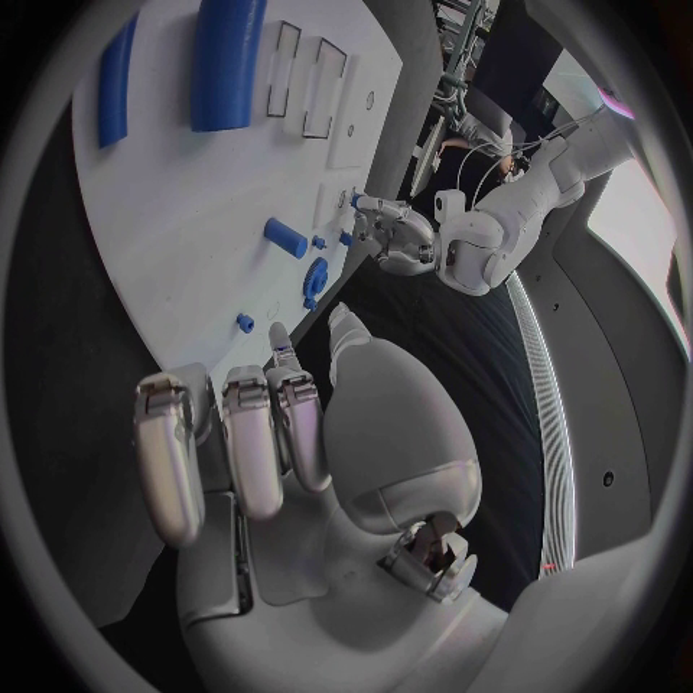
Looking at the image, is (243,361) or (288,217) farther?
(243,361)

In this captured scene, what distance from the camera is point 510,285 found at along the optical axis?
229.0 centimetres

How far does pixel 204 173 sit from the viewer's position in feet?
0.263

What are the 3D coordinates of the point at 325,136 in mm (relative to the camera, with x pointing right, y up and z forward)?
(-14, 152, 135)

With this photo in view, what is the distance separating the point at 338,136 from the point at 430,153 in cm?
170.2

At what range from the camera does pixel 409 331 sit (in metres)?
1.089

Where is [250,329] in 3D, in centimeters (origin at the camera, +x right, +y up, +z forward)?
(-8.5, 1.3, 17.0)

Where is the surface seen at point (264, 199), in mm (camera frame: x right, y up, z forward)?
(-62, 96, 135)

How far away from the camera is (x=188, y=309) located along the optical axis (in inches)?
4.32

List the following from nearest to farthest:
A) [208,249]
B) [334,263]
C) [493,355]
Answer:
[208,249]
[334,263]
[493,355]

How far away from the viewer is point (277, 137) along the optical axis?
4.46 inches

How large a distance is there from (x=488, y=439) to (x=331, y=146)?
1346 mm

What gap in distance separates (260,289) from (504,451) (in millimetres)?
1482

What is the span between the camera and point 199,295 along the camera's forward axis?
0.115 m

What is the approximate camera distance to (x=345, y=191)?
0.254 meters

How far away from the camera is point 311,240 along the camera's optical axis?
10.03 inches

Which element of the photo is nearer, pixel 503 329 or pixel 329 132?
pixel 329 132

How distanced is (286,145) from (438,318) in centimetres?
134.5

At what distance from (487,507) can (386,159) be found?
51.47 inches

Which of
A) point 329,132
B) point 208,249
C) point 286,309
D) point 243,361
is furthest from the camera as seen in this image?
point 286,309

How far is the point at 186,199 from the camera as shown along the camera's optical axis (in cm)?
7.8

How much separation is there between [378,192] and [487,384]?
1.288 metres

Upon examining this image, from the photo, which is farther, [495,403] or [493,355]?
[493,355]
